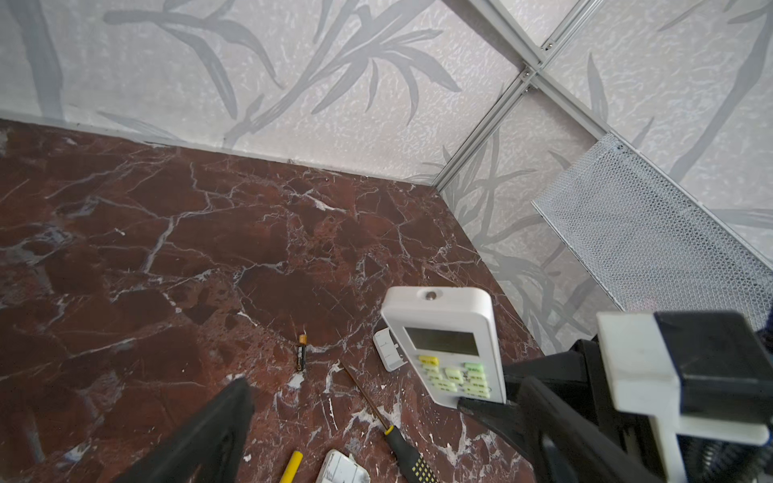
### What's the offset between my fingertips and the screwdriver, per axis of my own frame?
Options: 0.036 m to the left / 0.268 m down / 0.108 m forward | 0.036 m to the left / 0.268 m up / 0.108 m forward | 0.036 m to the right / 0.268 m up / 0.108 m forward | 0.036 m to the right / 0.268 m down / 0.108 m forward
0.036 m to the right / 0.268 m down / 0.108 m forward

